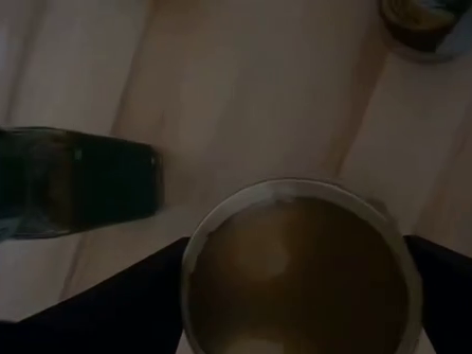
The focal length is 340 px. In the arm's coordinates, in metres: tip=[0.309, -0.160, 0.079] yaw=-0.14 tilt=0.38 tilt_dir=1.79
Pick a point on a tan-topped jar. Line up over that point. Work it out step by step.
Tan-topped jar: at (297, 281)
Spot straight below the gripper: (300, 253)
Offset right in the image ≈ 0.001 m
Offset up in the image ≈ -0.004 m
Image right, in the arm's axes = (cos(yaw), sin(yaw)) = (cos(-0.14), sin(-0.14)) = (0.990, -0.140)
Image up, in the arm's axes = (-sin(yaw), cos(yaw)) = (0.140, 0.990)
Move = offset right × image right + offset up × image up = 0.001 × (0.990, -0.140) + (-0.004) × (0.140, 0.990) = (0.000, -0.004) m
Target = tip + move = (0.309, -0.160) + (0.000, -0.004) = (0.309, -0.164) m
Distance to move = √(0.000² + (-0.004)²) = 0.004 m
Already lined up (within 0.02 m)? 0.004 < 0.02, so yes
